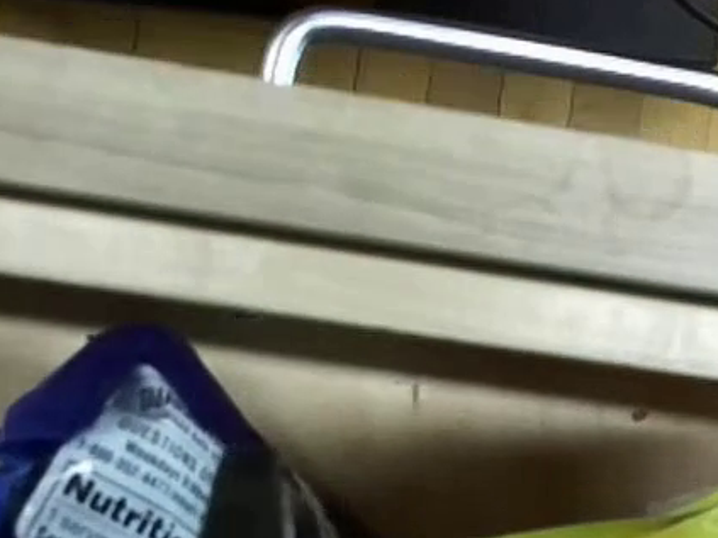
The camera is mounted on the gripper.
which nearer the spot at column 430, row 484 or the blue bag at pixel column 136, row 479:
the blue bag at pixel column 136, row 479
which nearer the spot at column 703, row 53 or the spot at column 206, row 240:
the spot at column 206, row 240
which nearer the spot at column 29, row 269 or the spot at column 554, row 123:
the spot at column 29, row 269
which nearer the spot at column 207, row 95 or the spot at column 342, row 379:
the spot at column 207, row 95
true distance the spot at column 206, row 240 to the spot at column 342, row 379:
10.4 cm
